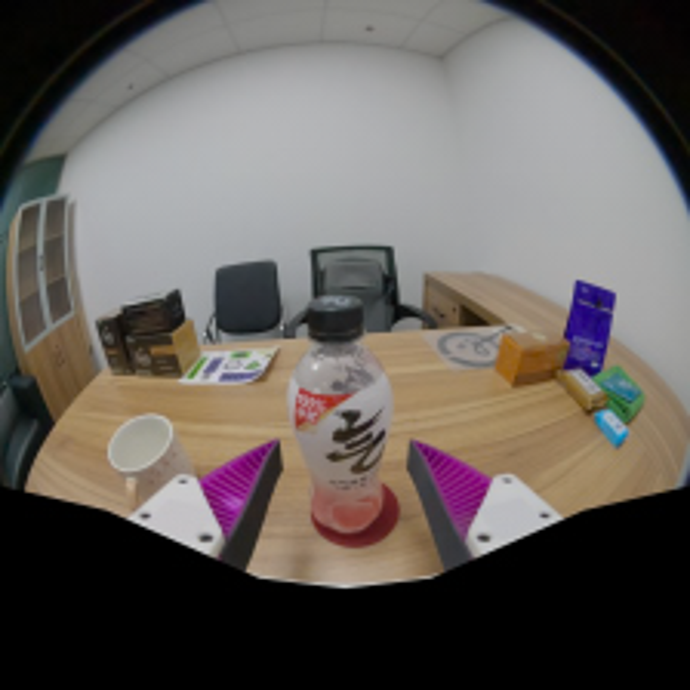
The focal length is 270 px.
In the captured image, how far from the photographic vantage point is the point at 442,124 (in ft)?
4.196

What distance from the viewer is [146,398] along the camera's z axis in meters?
0.406

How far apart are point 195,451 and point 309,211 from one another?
1526 millimetres

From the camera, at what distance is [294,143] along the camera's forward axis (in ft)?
4.247

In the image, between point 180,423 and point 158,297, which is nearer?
point 180,423

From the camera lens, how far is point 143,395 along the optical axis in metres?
0.415

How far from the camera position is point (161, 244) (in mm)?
1439

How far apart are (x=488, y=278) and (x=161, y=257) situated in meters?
2.061

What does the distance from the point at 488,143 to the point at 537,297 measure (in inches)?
38.61

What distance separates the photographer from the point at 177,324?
46.7cm

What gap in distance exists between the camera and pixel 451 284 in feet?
3.633

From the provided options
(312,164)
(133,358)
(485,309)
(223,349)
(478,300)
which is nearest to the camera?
(133,358)

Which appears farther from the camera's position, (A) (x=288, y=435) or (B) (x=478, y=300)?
(B) (x=478, y=300)

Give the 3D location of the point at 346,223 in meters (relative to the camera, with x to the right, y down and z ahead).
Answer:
(0.007, -0.744, 1.547)

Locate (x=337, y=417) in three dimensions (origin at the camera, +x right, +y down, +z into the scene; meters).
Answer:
(-0.004, 0.038, 0.138)

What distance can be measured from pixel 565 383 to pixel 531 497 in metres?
0.459

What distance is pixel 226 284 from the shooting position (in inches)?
53.16

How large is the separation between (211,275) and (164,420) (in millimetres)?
1609

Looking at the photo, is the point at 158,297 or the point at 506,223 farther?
the point at 506,223

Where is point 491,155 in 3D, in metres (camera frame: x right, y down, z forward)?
(0.847, -1.095, 1.085)

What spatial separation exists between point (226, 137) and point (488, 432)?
1.960m

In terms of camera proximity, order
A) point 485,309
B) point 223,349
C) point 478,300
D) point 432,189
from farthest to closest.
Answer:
1. point 432,189
2. point 478,300
3. point 485,309
4. point 223,349

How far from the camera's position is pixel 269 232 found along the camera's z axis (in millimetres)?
1521
